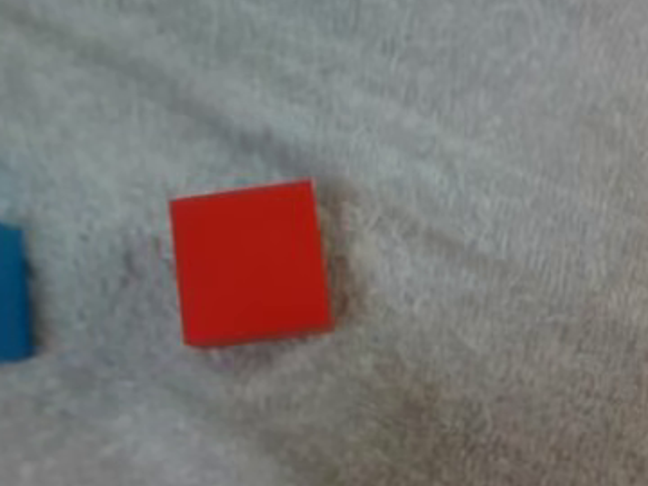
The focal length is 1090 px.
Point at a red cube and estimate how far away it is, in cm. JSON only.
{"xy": [247, 245], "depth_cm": 28.6}
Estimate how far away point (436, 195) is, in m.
0.31
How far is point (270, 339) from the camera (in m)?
0.31
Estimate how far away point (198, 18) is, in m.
0.33
